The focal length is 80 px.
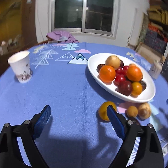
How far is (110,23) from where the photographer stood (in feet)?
3.593

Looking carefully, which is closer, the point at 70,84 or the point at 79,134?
the point at 79,134

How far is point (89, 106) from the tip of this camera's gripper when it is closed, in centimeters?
4.7

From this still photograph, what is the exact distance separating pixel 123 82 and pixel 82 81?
11.0cm

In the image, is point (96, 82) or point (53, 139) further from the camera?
point (96, 82)

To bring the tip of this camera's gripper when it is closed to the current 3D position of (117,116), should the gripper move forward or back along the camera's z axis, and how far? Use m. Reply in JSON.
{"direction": "back", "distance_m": 0.048}

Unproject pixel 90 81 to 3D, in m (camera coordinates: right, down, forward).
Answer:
(0.018, -0.008, 0.229)

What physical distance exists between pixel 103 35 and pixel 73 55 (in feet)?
3.938

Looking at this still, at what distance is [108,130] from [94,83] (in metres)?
0.134

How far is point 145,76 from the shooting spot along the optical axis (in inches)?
9.94

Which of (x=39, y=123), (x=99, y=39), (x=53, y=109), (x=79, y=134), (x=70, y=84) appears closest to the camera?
(x=39, y=123)

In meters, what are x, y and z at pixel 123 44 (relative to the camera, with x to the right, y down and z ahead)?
(0.771, -0.758, 1.272)

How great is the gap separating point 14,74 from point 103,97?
320 millimetres

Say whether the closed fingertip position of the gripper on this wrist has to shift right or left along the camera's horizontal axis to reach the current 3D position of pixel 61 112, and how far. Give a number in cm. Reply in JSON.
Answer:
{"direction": "left", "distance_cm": 3.7}

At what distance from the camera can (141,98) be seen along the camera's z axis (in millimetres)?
184

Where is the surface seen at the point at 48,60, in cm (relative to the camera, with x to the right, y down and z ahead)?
(-15.2, -10.2, 30.7)

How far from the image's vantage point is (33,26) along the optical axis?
826mm

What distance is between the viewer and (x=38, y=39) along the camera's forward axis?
3.503 ft

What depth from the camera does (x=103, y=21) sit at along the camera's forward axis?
108.6 centimetres

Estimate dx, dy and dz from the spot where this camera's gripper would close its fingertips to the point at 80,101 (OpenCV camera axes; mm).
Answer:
(2, 3, 47)

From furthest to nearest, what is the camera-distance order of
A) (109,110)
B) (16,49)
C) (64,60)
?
(16,49)
(64,60)
(109,110)

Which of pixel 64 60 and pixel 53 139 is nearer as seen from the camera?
pixel 53 139

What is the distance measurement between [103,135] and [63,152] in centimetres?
7.8

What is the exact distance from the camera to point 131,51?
20.55 inches

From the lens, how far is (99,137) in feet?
0.398

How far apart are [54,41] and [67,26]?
47.1 centimetres

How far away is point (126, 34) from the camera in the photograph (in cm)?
112.8
